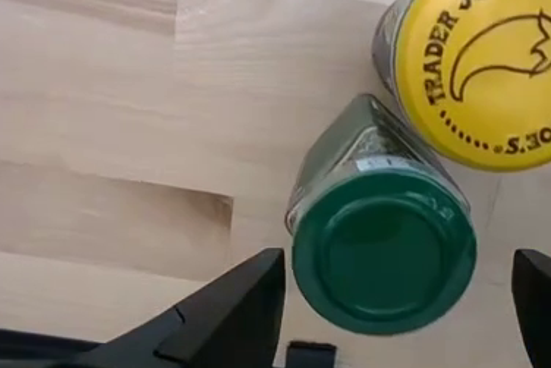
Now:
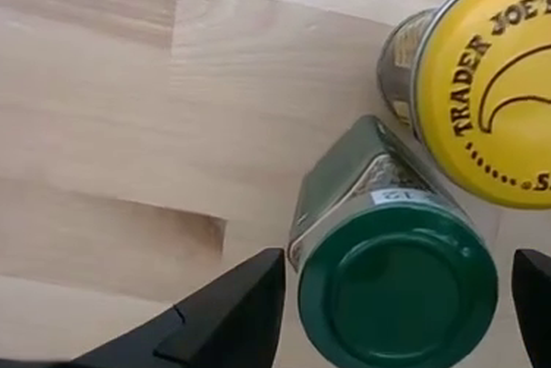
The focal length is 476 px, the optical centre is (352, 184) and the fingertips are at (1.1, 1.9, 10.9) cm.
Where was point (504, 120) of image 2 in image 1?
[475, 89]
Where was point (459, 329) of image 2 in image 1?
[442, 285]
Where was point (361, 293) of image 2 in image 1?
[349, 253]
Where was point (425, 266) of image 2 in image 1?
[407, 226]
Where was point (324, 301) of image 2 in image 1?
[315, 261]
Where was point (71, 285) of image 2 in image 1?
[90, 263]
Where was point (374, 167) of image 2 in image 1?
[362, 139]
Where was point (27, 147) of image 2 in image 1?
[44, 134]
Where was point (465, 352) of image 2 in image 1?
[449, 305]
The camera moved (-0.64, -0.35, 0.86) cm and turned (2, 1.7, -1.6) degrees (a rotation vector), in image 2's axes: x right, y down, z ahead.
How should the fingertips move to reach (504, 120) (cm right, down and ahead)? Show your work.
Match in image 1: (475, 89)
Lens distortion: small
Corrected for the turn = (475, 89) rotated by (-2, -1.7, 1.6) degrees = (462, 110)
Parallax in x = 462 - 504 = -42 px
Pixels from centre = 462 - 352 = 110 px
Depth = (focal length × move right - pixels from centre × move ahead) / parallax = (476 × (-0.64) - 110 × 0.86) / (-42) = (-304.64 - 94.6) / (-42) = -399.24 / (-42) = 9.5 cm
Right of the camera = (x - centre x) × depth / focal length = (504 - 352) × 9.5 / 476 = 3.0 cm
Down from the camera = (y - centre y) × depth / focal length = (120 - 184) × 9.5 / 476 = -1.3 cm
Offset = (right, down, depth) - fingertips = (3.0, -1.3, 9.5) - (1.1, 1.9, 10.9) = (1.9, -3.2, -1.4) cm
If I closed now, would that point be between the fingertips? no
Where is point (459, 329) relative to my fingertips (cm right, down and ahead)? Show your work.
Match in image 1: (442, 285)
Lens distortion: small
Corrected for the turn = (442, 285) rotated by (-2, -1.7, 1.6) degrees = (425, 304)
Parallax in x = 425 - 459 = -34 px
Pixels from centre = 425 - 352 = 73 px
Depth = (focal length × move right - pixels from centre × move ahead) / parallax = (476 × (-0.64) - 73 × 0.86) / (-34) = (-304.64 - 62.78) / (-34) = -367.42 / (-34) = 10.8 cm
Right of the camera = (x - centre x) × depth / focal length = (459 - 352) × 10.8 / 476 = 2.4 cm
Down from the camera = (y - centre y) × depth / focal length = (329 - 184) × 10.8 / 476 = 3.3 cm
Offset = (right, down, depth) - fingertips = (2.4, 3.3, 10.8) - (1.1, 1.9, 10.9) = (1.3, 1.4, -0.1) cm
If I closed now, would that point be between the fingertips? maybe
